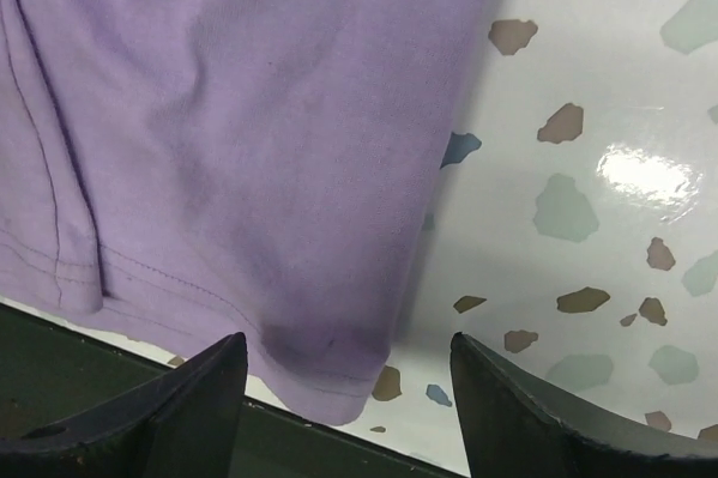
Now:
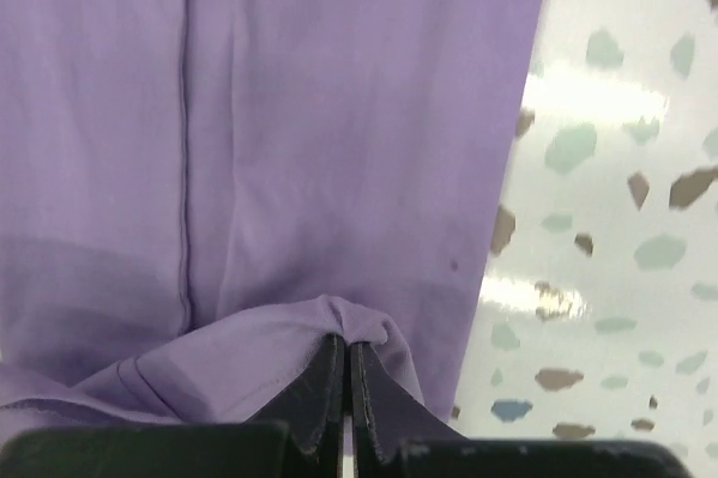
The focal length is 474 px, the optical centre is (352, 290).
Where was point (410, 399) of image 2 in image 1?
on the gripper
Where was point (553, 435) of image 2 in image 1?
on the gripper
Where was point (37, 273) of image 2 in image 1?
out of view
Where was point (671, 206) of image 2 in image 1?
out of view
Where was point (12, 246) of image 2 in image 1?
out of view
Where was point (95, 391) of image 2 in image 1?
out of view
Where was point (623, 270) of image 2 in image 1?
out of view
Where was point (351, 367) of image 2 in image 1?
on the gripper
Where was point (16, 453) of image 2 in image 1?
on the gripper
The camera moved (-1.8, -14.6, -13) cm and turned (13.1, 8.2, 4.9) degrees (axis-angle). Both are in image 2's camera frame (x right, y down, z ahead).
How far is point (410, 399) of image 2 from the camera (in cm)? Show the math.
Match in image 1: it moves with the camera, so can't triangulate
Depth ≈ 9.2 cm
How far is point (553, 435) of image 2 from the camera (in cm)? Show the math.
Match in image 1: it moves with the camera, so can't triangulate
Depth ≈ 3.3 cm
